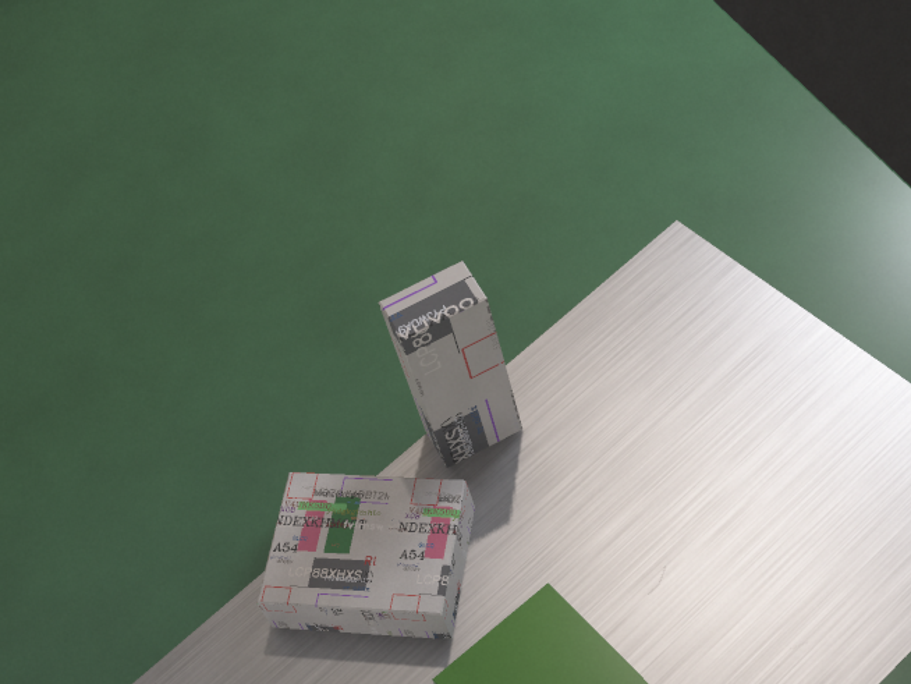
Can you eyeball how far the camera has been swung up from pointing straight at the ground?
Roughly 37 degrees
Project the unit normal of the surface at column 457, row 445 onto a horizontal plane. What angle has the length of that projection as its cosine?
Roughly 0 degrees
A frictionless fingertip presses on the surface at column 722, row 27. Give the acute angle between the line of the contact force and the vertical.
Roughly 0 degrees
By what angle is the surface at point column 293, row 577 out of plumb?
Roughly 90 degrees
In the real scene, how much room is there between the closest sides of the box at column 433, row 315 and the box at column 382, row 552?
Roughly 2.0 cm
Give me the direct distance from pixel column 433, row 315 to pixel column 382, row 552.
Roughly 10.9 cm
